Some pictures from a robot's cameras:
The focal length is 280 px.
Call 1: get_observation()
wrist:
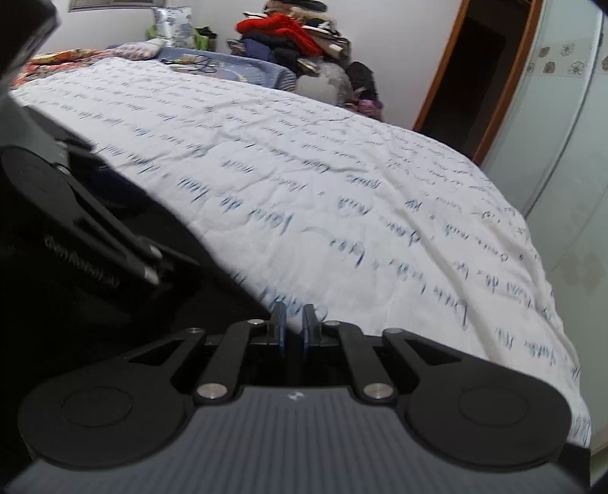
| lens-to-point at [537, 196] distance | 68.1 centimetres. |
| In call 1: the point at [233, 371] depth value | 6.3 centimetres. |
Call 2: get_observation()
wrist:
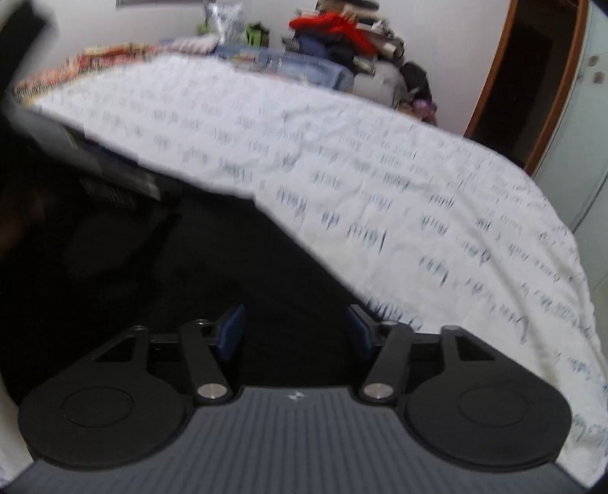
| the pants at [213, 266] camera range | 18.3 centimetres. |
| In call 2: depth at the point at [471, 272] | 22.1 centimetres. |
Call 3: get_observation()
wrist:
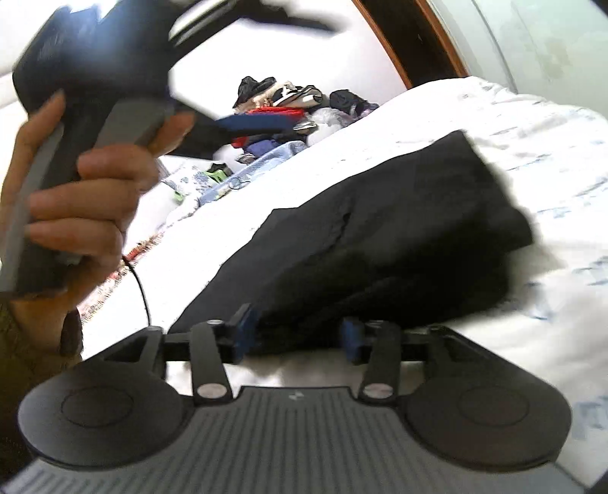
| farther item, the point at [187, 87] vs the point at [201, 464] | The point at [187, 87]. |
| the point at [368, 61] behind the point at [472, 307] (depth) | 222.5 centimetres. |
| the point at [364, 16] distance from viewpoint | 203.6 centimetres. |
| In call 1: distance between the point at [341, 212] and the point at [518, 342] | 19.3 centimetres. |
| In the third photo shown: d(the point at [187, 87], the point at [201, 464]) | 370.0 centimetres. |
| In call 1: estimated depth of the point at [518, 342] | 16.5 centimetres. |
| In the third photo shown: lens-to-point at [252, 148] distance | 239.2 centimetres. |
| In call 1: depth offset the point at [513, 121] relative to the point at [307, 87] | -90.0 centimetres. |
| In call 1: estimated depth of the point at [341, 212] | 25.0 centimetres. |
